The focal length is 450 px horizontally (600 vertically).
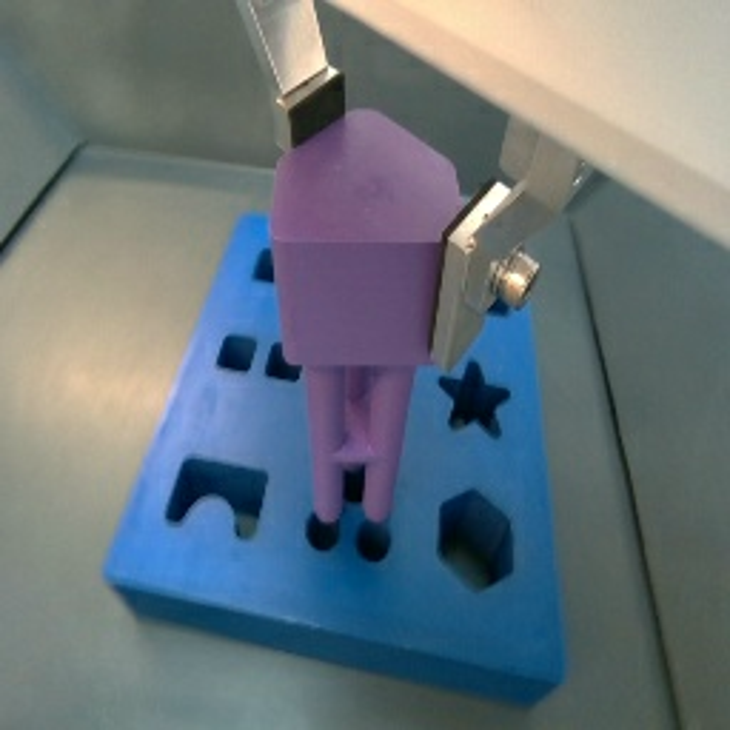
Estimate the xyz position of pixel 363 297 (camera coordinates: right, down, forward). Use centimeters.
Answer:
(0.2, -1.4, 12.1)

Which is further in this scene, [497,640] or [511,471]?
[511,471]

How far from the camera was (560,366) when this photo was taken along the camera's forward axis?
0.359 metres

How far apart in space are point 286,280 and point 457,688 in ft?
0.645

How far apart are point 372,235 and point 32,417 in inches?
12.71

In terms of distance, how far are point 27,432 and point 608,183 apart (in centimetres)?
51.3

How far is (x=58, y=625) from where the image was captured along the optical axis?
0.831 feet

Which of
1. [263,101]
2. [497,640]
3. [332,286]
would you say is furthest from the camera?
[263,101]

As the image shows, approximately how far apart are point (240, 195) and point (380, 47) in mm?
174

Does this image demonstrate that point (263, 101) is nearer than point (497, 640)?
No

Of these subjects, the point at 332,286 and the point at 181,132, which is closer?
the point at 332,286

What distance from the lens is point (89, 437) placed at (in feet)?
1.029

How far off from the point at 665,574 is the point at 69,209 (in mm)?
544

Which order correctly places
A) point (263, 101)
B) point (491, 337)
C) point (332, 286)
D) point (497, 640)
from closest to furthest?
point (332, 286) → point (497, 640) → point (491, 337) → point (263, 101)

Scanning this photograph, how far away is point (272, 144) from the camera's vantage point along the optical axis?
0.465 m

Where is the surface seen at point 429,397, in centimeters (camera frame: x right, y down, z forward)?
(4.5, 1.5, 27.8)

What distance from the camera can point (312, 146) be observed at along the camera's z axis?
5.18 inches

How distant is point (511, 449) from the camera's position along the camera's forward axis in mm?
262

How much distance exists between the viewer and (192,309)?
37.7cm

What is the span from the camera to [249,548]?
0.748 feet

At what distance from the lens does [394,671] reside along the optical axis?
0.749ft

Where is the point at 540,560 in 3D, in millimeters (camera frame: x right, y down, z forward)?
(95, 76, 230)

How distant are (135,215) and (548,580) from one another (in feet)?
1.401
